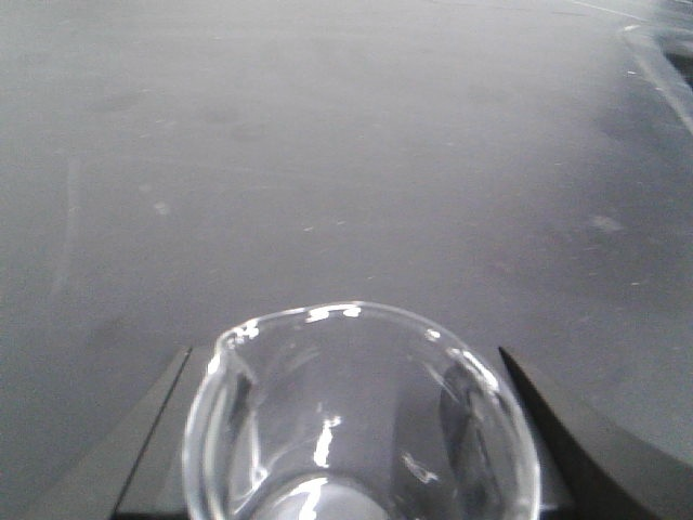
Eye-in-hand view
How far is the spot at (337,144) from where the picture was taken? About 0.251 meters
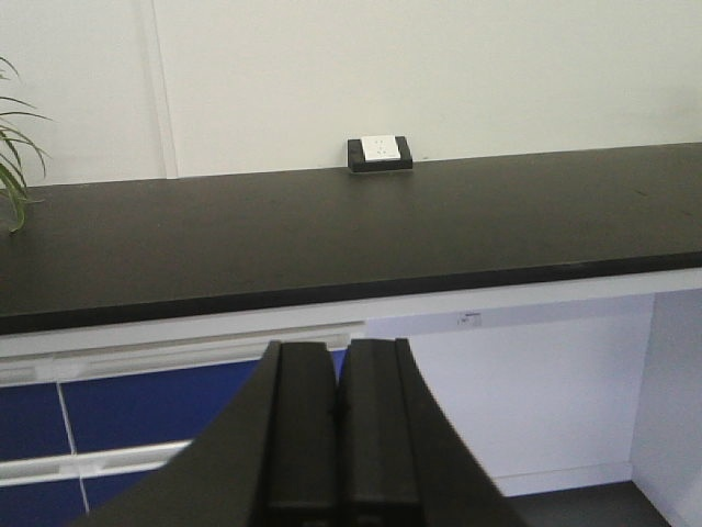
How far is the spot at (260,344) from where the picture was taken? About 0.692 meters
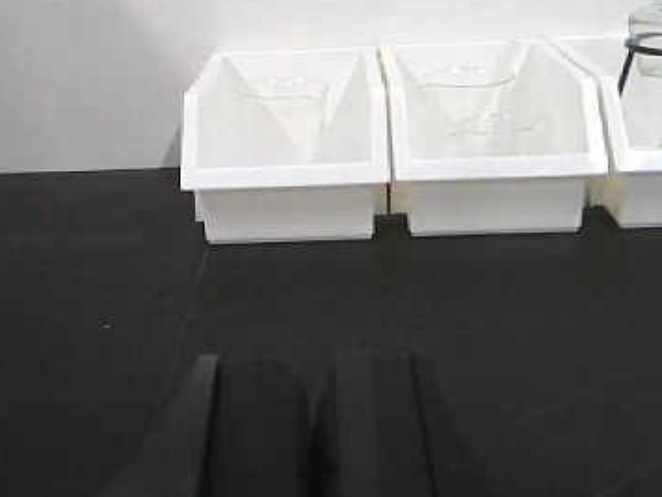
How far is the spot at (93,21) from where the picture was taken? About 0.836 meters
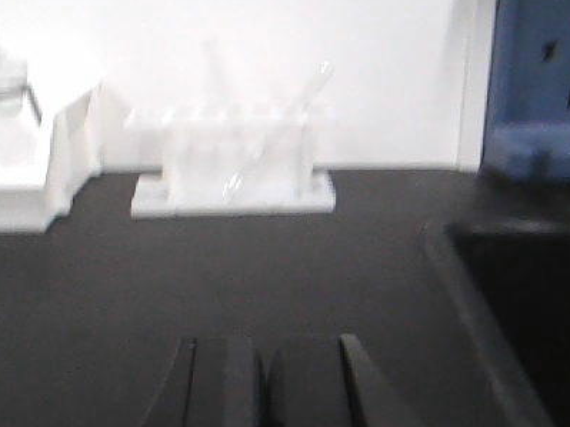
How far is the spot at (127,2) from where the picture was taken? About 0.827 meters
